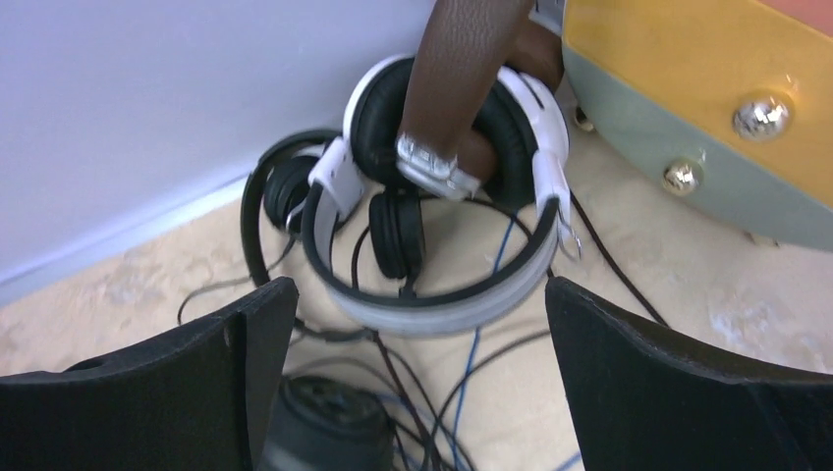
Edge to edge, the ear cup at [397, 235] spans thirty-five millimetres.
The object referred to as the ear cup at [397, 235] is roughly sixty millimetres long.
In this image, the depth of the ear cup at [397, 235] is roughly two hundred eighty-six millimetres.
